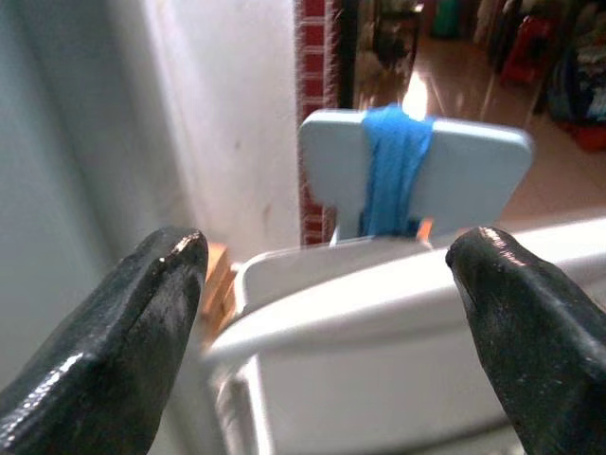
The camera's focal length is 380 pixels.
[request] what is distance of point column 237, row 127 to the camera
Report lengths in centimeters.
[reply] 87.7 cm
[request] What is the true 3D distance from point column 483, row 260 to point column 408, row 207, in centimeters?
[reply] 56.5 cm
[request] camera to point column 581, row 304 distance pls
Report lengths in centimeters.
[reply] 6.6 cm
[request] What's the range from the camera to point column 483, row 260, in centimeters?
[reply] 8.7 cm
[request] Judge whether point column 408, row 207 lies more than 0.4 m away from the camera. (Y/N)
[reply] Y
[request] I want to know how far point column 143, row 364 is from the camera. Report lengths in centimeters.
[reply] 6.7 cm
